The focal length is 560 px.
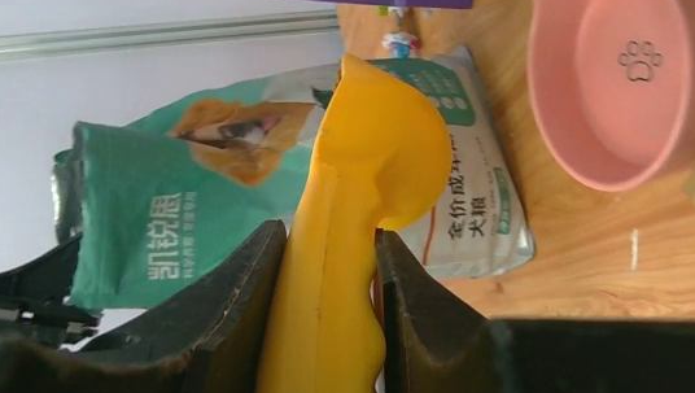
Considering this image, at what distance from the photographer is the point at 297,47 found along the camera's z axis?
105.6 cm

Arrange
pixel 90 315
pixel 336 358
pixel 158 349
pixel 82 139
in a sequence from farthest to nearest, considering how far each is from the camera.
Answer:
pixel 90 315, pixel 82 139, pixel 336 358, pixel 158 349

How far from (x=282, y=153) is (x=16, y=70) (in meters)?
0.803

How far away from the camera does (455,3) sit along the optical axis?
20.21 inches

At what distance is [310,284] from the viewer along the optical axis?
0.108m

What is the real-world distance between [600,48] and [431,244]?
19.1 centimetres

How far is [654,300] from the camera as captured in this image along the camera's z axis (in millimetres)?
350

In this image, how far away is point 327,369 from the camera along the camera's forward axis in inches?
3.64

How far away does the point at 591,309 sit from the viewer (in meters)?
0.414

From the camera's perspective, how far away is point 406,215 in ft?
0.583

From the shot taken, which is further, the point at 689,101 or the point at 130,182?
the point at 130,182

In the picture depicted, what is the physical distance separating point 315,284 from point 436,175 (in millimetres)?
89

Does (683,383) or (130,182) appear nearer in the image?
(683,383)

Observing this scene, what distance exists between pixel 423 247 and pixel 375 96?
26.3cm

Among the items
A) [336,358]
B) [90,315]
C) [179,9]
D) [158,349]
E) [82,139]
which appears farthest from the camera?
[179,9]

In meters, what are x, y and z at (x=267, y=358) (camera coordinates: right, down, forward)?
(-0.014, 0.028, 0.097)

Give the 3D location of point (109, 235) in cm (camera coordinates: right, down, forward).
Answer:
(-15.8, 2.5, 37.1)

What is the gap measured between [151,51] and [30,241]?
15.11 inches

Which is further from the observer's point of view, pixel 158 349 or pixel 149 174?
pixel 149 174

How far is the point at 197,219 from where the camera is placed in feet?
1.257

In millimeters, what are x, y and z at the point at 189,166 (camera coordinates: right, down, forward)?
(-108, -21, 383)

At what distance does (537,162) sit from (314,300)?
1.272 ft

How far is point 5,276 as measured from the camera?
409 mm
